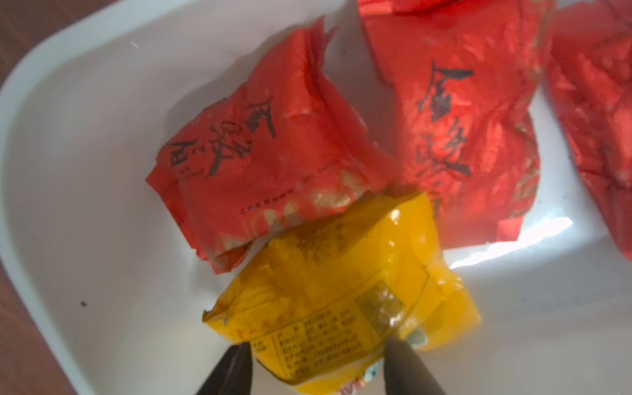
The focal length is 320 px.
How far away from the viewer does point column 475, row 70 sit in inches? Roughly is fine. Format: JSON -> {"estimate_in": 4}
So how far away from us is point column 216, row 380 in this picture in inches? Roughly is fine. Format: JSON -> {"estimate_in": 3}
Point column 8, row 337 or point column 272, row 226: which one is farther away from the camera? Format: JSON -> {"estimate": "point column 8, row 337"}
